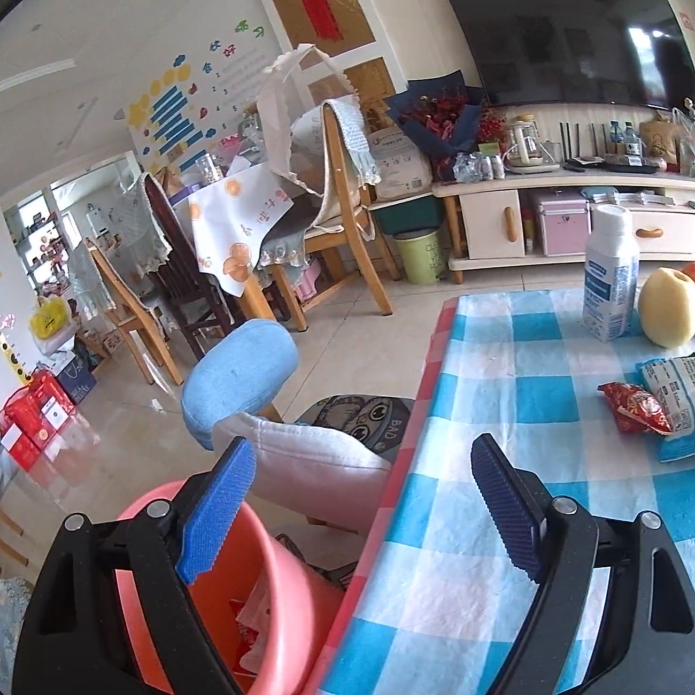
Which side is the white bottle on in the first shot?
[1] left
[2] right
2
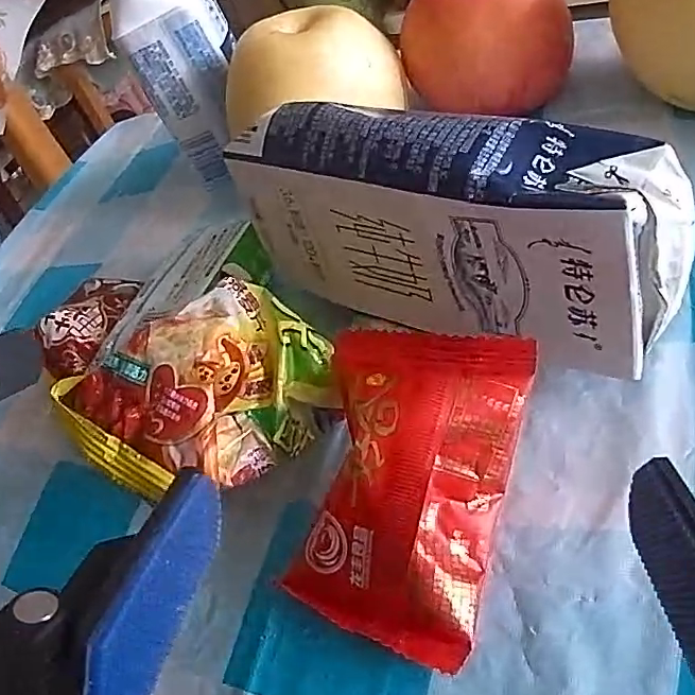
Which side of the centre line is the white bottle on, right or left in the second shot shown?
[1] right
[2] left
2
